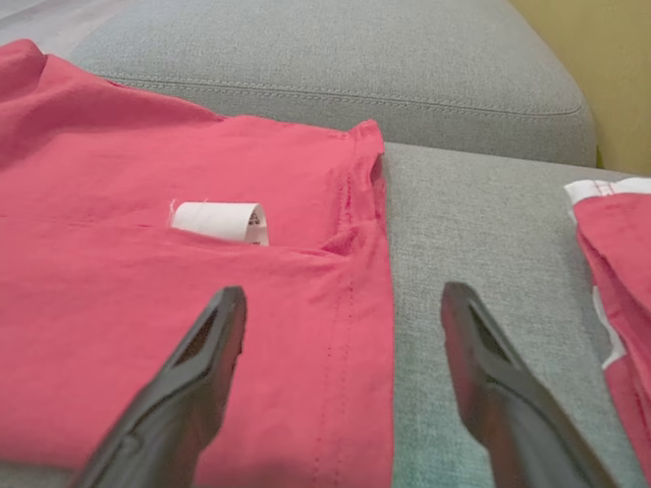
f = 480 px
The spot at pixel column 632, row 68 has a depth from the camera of 46.3 centimetres.
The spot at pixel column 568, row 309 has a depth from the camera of 17.3 centimetres.
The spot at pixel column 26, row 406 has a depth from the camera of 11.6 centimetres.
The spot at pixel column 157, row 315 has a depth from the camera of 13.9 centimetres.
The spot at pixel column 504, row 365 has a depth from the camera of 8.2 centimetres.
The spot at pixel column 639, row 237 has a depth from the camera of 16.6 centimetres.
